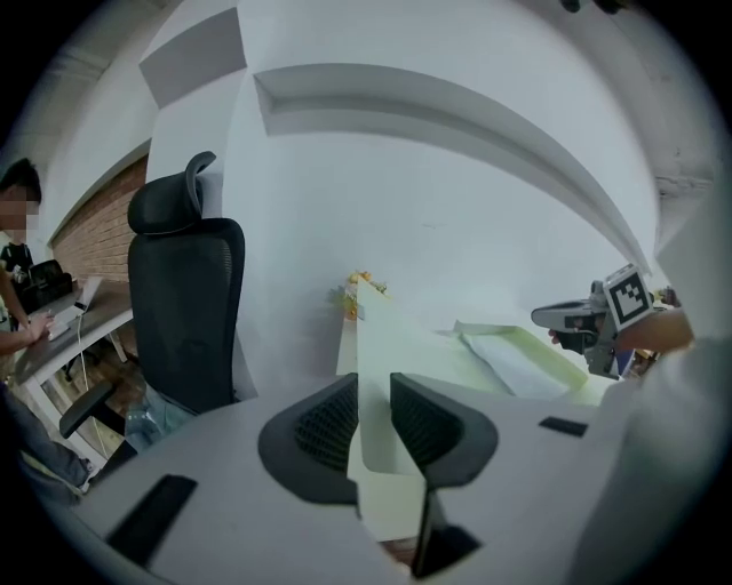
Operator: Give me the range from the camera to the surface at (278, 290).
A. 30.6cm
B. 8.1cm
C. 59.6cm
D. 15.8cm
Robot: C
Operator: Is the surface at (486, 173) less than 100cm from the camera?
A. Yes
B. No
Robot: A
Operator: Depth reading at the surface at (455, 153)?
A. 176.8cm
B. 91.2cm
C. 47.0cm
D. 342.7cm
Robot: C
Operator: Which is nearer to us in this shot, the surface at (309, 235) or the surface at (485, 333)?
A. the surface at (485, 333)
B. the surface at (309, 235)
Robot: A
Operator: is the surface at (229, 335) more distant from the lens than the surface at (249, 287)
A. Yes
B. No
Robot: B
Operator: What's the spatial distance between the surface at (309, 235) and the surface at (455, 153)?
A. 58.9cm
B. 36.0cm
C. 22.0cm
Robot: A
